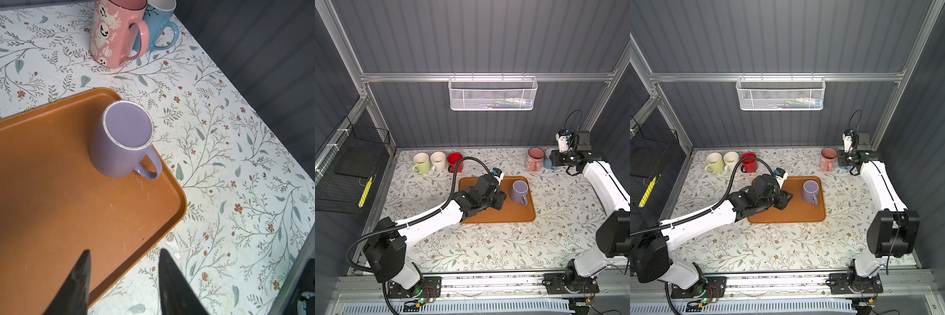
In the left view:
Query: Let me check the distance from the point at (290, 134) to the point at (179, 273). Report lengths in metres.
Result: I get 0.584 m.
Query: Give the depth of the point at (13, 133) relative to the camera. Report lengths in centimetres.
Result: It's about 23.7 cm away.
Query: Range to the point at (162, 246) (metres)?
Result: I'd say 0.288 m.
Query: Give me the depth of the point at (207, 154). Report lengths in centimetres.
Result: The camera is 40.4 cm from the point at (207, 154).
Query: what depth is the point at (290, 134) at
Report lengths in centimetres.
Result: The point at (290, 134) sits about 54.8 cm away.
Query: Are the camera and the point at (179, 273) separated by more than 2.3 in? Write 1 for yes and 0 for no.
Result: 1
